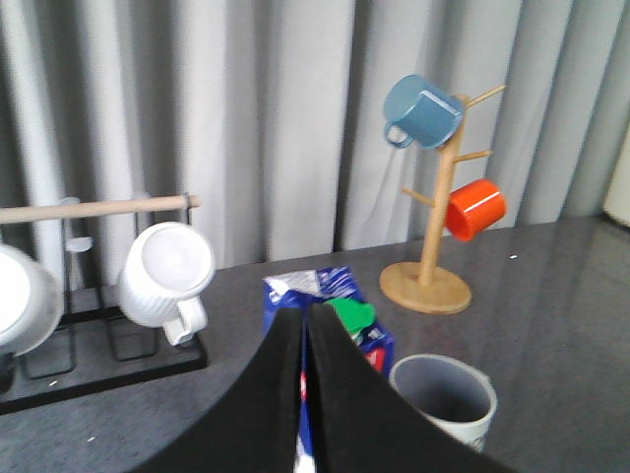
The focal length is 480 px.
Input: What distance is there between point x=296, y=51 and point x=55, y=96? I need it in centimetres. Reply in plain English.
Output: ~30 centimeters
Input: how far apart point x=465, y=194 and point x=339, y=48
I need it in centimetres. Reply in plain English.
Output: Around 26 centimeters.
Input: How far does the camera sit from point x=179, y=236? I need it in centimetres. Reply in plain English.
Output: That's 45 centimeters.
Input: Depth check: which is nearer the camera, point x=339, y=48 or point x=55, y=96? Reply in plain English.
Output: The nearer one is point x=55, y=96.
